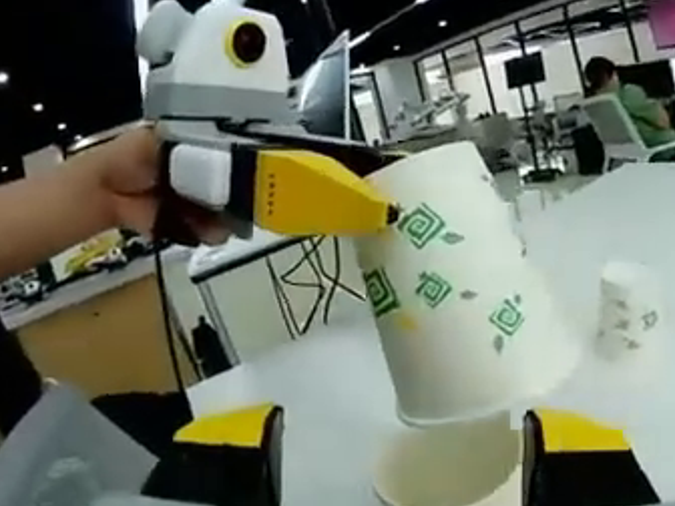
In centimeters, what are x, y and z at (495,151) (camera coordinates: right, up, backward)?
(201.3, 129.2, -502.0)

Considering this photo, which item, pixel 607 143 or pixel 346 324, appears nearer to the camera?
pixel 346 324

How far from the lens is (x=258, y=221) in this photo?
0.479 ft

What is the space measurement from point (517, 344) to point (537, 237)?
2.143 ft

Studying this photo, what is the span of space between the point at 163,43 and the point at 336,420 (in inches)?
13.87

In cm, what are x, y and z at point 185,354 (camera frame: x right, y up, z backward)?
(-72.6, -48.8, -187.7)

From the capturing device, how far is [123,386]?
1.714 metres

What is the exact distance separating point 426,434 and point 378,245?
0.391ft

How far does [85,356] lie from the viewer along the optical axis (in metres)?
1.617

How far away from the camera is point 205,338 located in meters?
2.044

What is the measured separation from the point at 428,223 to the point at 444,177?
0.052 feet

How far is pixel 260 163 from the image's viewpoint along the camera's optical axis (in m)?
0.139

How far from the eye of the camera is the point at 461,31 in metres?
4.897

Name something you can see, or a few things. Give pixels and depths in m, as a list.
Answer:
- single small cup (625, 308): 0.291 m

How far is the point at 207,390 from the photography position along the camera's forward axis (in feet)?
1.699

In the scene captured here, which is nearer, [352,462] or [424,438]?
[424,438]

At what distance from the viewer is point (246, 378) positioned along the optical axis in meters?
0.529

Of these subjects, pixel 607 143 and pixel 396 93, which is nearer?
pixel 607 143
